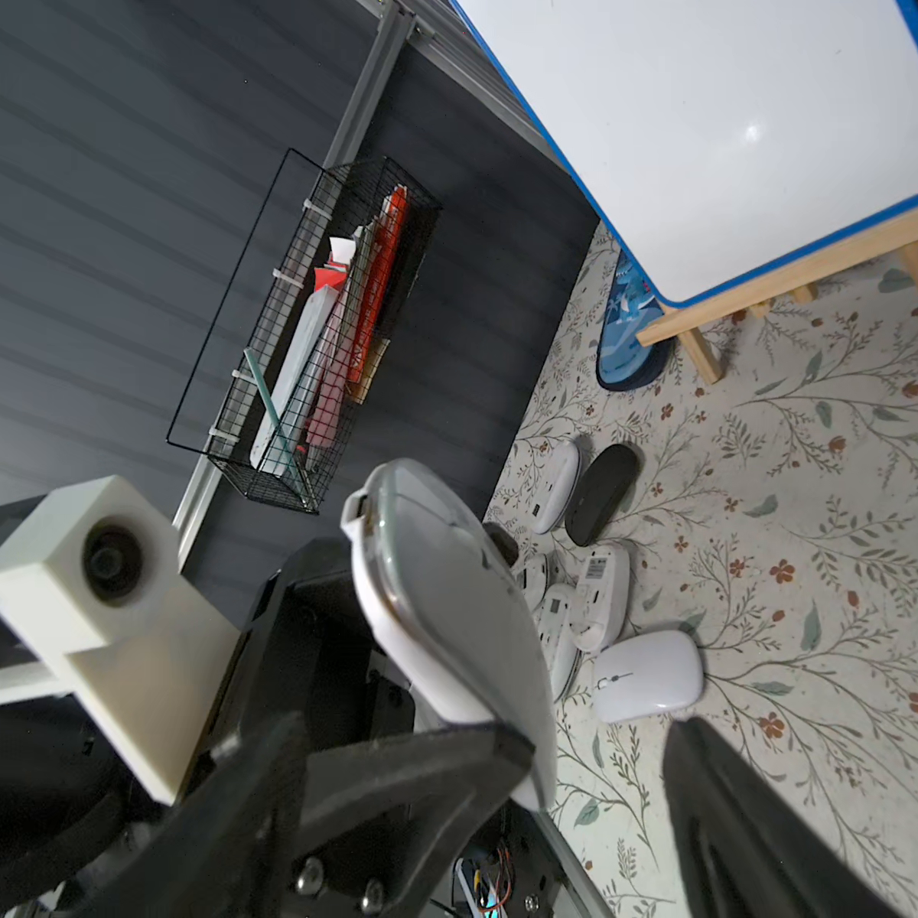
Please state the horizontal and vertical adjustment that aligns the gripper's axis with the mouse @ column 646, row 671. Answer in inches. 5.0 inches right; 9.8 inches down
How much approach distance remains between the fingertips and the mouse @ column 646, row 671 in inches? 9.4 inches
